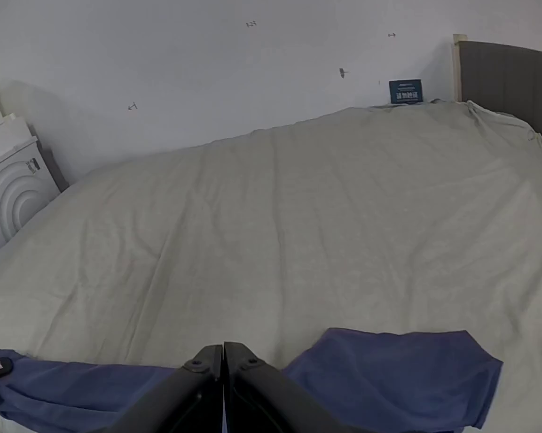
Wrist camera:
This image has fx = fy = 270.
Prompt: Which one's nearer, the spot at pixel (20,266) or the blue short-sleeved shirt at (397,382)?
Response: The blue short-sleeved shirt at (397,382).

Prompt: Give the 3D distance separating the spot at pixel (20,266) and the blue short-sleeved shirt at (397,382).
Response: 911 mm.

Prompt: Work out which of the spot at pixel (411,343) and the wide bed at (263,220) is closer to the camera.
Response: The spot at pixel (411,343).

